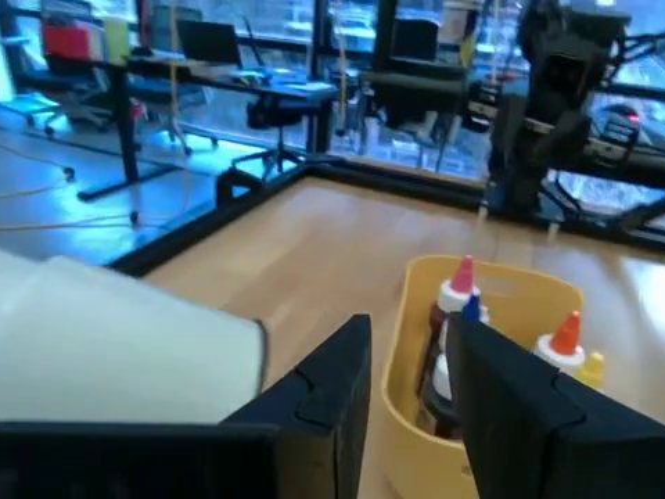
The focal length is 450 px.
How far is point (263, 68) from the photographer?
2192mm

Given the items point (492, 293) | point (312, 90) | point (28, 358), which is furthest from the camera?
point (312, 90)

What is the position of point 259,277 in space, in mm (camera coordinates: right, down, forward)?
(-75, 30, 471)

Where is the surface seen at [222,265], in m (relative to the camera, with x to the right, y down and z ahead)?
(-0.117, 0.017, 0.487)

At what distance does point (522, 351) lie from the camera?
8.0 centimetres

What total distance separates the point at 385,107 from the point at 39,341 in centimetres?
101.4

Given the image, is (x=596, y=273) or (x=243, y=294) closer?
(x=243, y=294)

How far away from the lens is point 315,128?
85.14 inches

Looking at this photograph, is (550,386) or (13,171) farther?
(13,171)

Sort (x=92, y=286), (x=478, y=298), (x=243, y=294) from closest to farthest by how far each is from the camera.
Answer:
1. (x=92, y=286)
2. (x=478, y=298)
3. (x=243, y=294)

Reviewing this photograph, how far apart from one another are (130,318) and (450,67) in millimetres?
1005

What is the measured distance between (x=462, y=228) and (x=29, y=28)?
4.260m

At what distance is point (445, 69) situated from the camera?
1.011 metres

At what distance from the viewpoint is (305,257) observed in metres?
0.521

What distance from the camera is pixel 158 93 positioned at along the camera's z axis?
2.949 m

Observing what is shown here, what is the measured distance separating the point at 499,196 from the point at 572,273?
198 mm

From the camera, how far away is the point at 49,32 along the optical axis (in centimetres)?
217.8

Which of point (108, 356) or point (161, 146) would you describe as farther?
point (161, 146)

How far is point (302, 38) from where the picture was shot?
308.2cm

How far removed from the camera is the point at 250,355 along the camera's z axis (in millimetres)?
179

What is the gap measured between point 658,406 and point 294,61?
10.478 feet

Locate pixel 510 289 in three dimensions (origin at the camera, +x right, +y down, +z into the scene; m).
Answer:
(0.155, 0.034, 0.380)

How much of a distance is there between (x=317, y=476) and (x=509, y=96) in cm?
51.2
